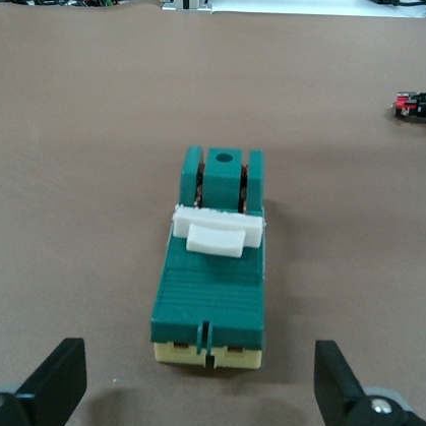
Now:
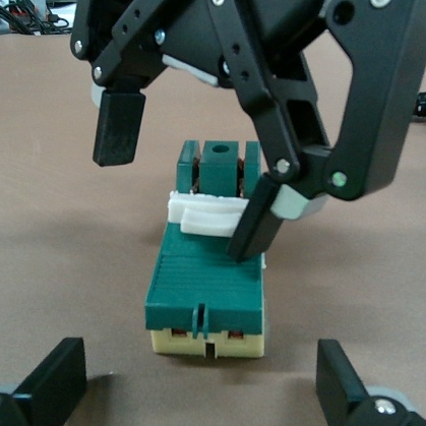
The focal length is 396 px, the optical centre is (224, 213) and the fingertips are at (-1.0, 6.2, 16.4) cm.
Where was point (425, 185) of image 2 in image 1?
[420, 192]
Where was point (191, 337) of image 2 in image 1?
[193, 350]
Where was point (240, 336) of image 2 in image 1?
[239, 349]
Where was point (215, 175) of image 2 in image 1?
[218, 186]
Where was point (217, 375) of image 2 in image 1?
[216, 385]
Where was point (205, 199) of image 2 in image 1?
[210, 215]
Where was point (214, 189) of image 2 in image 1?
[217, 202]
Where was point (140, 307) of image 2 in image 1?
[143, 315]
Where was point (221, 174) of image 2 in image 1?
[224, 185]
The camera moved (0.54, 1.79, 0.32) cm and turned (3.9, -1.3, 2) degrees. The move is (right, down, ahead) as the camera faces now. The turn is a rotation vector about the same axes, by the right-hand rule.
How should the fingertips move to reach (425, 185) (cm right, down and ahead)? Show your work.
Same point in image 1: (420, 192)
Lens distortion: small
Without the rotation = (420, 192) rotated by (-3.9, 1.3, -2) degrees = (431, 212)
Parallax in y = 212 − 185 = 27 px
Pixels from centre = 212 − 213 = -1 px
Depth = (focal length × move down − pixels from centre × move ahead) / parallax = (396 × 1.79 − (-1) × 0.32) / 27 = (708.84 − (-0.32)) / 27 = 709.16 / 27 = 26.3 cm
Right of the camera ≈ 13.5 cm
Down from the camera ≈ -1.9 cm
Offset = (right, down, depth) − fingertips = (13.5, -1.9, 26.3) − (-1.0, 6.2, 16.4) = (14.5, -8.1, 9.9) cm
If I closed now, would that point be between the fingertips? no
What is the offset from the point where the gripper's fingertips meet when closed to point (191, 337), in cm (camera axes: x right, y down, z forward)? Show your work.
Same point in image 1: (193, 350)
Lens distortion: small
Without the rotation = (193, 350) rotated by (-3.9, 1.3, -2) degrees = (207, 382)
Parallax in y = 382 − 337 = 45 px
Pixels from centre = 382 − 213 = 169 px
Depth = (focal length × move down − pixels from centre × move ahead) / parallax = (396 × 1.79 − 169 × 0.32) / 45 = (708.84 − 54.08) / 45 = 654.76 / 45 = 14.6 cm
Right of the camera = (x − centre x) × depth / focal length = (191 − 224) × 14.6 / 396 = -1.2 cm
Down from the camera = (y − centre y) × depth / focal length = (337 − 213) × 14.6 / 396 = 4.6 cm
Offset = (right, down, depth) − fingertips = (-1.2, 4.6, 14.6) − (-1.0, 6.2, 16.4) = (-0.2, -1.6, -1.8) cm
If I closed now, would that point be between the fingertips? no
